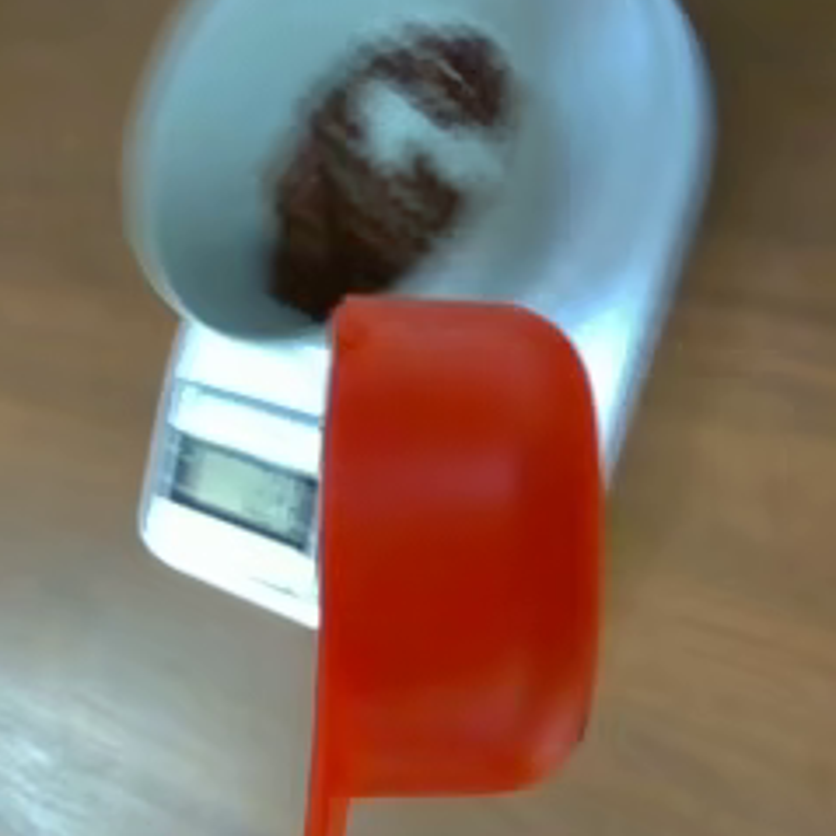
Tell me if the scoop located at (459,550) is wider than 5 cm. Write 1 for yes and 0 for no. 0
